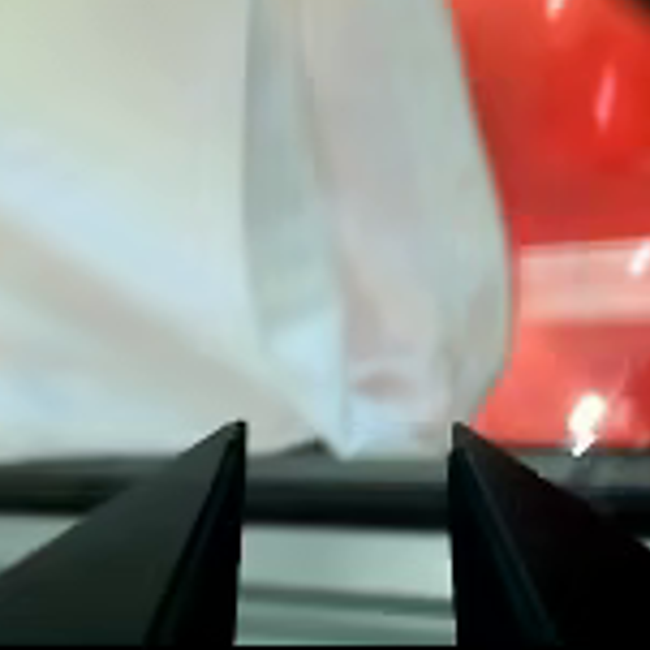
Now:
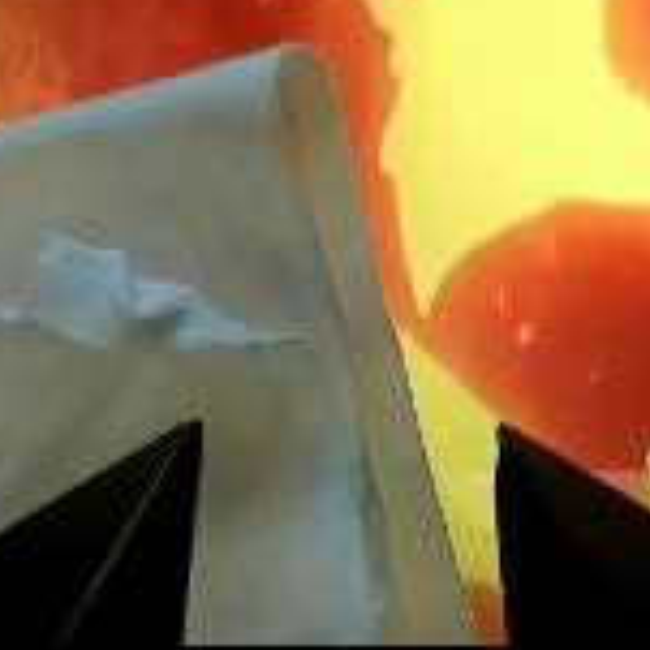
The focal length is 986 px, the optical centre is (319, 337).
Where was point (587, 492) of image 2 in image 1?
on the gripper
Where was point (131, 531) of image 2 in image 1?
on the gripper
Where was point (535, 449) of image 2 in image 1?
on the gripper
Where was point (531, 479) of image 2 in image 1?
on the gripper
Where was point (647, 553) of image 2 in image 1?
on the gripper
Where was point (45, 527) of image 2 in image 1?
on the gripper
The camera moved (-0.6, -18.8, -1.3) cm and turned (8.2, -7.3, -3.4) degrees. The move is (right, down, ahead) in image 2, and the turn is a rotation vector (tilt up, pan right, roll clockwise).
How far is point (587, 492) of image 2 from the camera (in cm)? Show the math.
In image 1: it moves with the camera, so can't triangulate
Depth by eye ≈ 13.6 cm
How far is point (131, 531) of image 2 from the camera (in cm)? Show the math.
In image 1: it moves with the camera, so can't triangulate
Depth by eye ≈ 12.7 cm
